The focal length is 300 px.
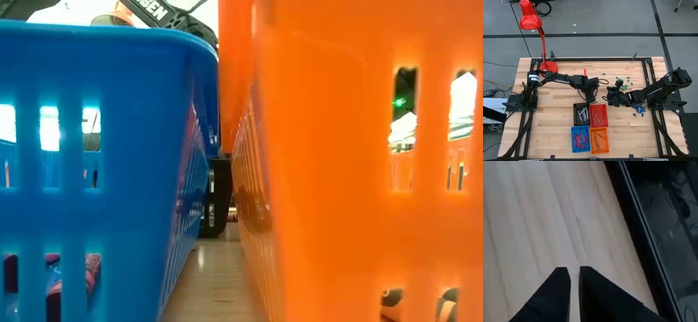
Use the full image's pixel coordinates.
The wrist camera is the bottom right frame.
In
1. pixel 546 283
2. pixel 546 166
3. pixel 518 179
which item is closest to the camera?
pixel 546 283

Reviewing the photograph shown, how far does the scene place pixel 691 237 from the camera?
9.035 ft

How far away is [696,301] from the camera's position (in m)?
2.68

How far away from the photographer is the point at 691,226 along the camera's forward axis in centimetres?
273.7

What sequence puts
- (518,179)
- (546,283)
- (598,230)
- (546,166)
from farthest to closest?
1. (598,230)
2. (546,166)
3. (518,179)
4. (546,283)

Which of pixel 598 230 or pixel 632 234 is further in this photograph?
pixel 632 234

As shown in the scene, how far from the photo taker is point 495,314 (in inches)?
7.51

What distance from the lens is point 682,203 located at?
2.73 m

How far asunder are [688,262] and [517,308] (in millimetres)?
2671

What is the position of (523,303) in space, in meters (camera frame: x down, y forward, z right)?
(0.044, 0.214, -0.048)

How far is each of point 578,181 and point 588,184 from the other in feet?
0.07

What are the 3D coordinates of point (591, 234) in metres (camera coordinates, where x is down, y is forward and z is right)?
(-0.007, 0.325, 0.000)

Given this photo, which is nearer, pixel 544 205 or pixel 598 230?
pixel 544 205

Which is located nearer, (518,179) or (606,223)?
(518,179)

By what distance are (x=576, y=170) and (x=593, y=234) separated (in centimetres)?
8.1

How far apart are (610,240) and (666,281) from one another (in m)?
0.10

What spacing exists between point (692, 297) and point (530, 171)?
2.58 metres

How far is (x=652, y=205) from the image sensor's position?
8.889 feet

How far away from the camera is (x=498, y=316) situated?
19.2 centimetres

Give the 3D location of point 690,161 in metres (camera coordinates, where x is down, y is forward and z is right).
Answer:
(-0.590, 2.324, 0.716)

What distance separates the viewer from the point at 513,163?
0.26 m

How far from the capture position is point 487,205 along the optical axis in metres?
0.22

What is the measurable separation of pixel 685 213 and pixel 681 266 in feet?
1.50
